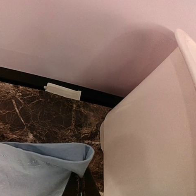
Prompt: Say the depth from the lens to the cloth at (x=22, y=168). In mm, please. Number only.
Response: 138

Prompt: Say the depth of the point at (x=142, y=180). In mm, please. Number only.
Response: 107

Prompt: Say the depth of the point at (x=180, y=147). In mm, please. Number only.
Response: 79

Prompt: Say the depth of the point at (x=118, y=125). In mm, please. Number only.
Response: 165

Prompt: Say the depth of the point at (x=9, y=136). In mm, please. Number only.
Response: 159

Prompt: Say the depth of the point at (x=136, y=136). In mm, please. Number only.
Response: 130

